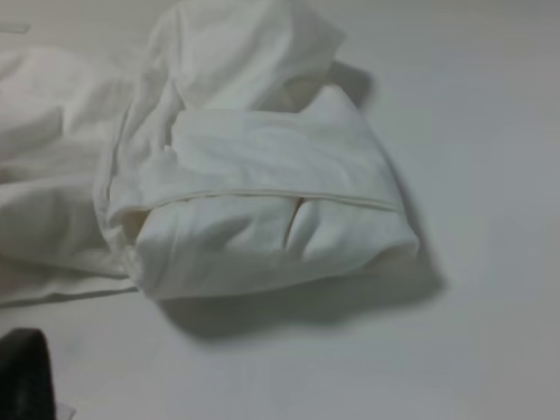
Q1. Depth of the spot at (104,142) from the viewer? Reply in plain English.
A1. It's about 484 mm away.

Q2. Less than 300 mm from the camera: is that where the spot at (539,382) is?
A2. Nope

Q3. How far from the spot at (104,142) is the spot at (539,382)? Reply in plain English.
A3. Estimated: 323 mm.

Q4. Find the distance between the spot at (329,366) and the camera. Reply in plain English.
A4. That's 388 mm.

